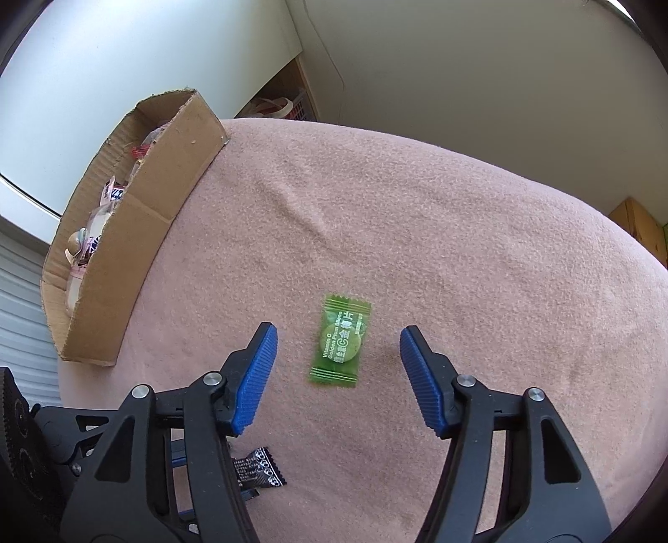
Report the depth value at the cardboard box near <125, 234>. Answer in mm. About 144 mm from the camera.
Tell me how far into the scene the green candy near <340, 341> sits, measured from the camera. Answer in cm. It's roughly 12.8 cm from the lens.
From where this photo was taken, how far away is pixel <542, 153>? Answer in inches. Approximately 16.6 in.
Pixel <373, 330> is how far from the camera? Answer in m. Looks like 0.132 m.
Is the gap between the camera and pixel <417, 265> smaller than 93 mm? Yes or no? no
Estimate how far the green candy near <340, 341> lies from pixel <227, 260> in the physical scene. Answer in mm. Close to 94 mm.
